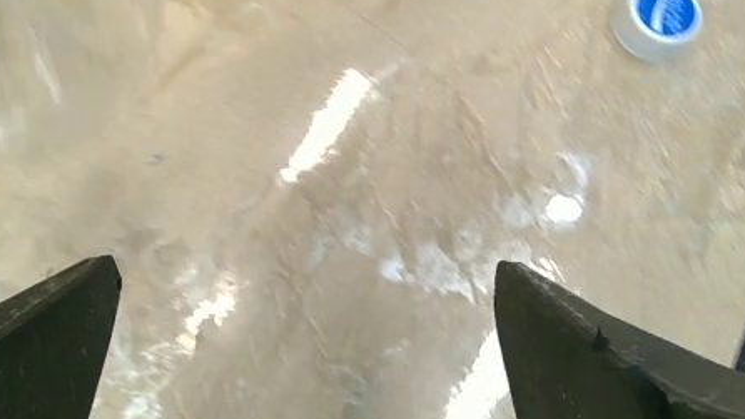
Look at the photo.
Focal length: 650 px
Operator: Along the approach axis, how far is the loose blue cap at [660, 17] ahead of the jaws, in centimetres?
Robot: 13.3
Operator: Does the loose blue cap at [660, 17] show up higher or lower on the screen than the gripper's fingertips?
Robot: higher
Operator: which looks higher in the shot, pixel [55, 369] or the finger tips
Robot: the finger tips
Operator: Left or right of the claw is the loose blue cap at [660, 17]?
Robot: right
